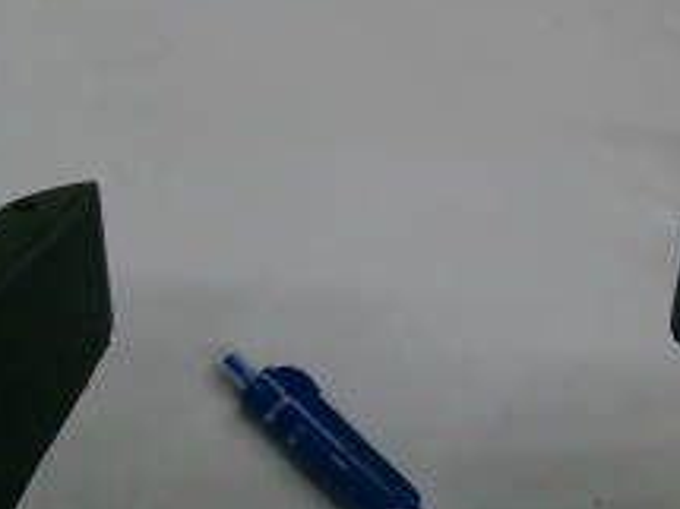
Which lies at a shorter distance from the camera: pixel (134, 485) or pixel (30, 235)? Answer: pixel (30, 235)
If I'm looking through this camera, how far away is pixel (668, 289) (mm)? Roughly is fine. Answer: 263 millimeters
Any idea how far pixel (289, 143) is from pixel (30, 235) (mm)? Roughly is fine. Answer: 155 millimeters
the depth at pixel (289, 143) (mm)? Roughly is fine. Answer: 231 millimeters
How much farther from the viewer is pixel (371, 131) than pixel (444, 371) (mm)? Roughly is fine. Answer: 44 millimeters
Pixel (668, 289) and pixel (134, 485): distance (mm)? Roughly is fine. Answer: 206 millimeters
